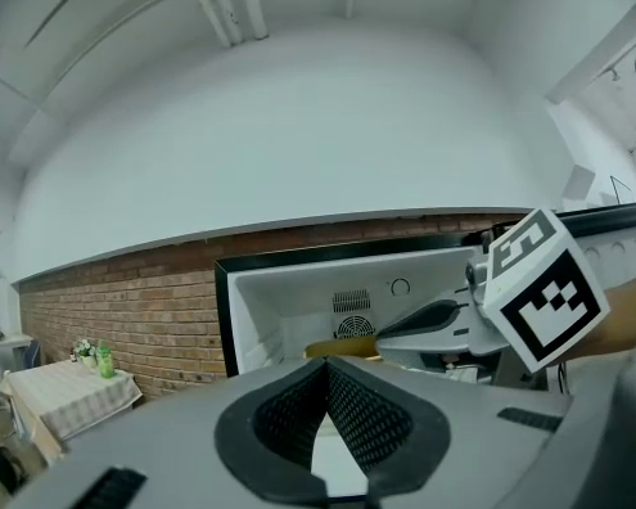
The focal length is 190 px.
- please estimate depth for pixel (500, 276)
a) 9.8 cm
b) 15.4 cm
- a
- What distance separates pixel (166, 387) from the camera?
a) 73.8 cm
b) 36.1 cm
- a
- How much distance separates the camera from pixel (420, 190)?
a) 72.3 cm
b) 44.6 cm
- a
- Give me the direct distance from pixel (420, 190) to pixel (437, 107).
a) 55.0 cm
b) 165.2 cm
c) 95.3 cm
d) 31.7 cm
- a
